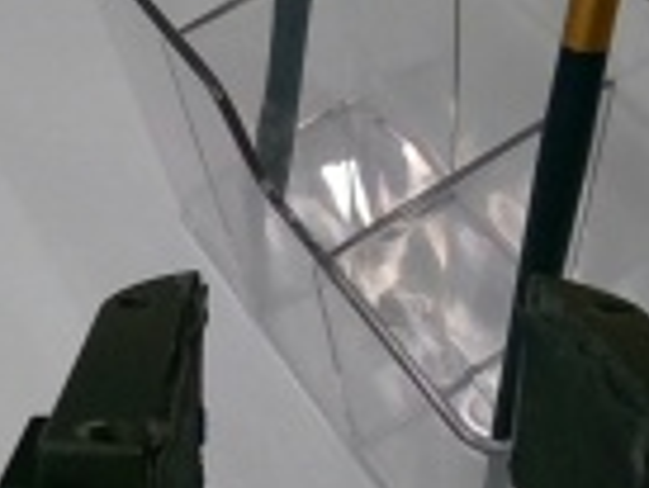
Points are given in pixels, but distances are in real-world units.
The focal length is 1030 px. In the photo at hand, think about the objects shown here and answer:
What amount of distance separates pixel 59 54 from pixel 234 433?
0.448 feet

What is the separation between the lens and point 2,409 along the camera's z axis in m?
0.24

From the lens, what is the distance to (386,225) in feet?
0.82

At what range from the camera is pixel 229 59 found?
17.9 centimetres

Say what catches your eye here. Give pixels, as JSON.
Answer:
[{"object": "clear holder", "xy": [442, 187]}]

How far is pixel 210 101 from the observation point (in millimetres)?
158

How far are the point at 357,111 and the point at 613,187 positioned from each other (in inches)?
2.21

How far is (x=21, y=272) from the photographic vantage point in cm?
26.5

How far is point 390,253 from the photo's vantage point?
0.25 metres

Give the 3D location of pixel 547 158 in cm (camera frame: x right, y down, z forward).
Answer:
(3.5, -1.4, 16.9)

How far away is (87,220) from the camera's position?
0.890ft

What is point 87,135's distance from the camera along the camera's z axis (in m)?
0.29

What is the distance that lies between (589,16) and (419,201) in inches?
3.97

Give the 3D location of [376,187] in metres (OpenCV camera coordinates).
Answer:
(0.012, -0.013, 0.248)

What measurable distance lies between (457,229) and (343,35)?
72 millimetres
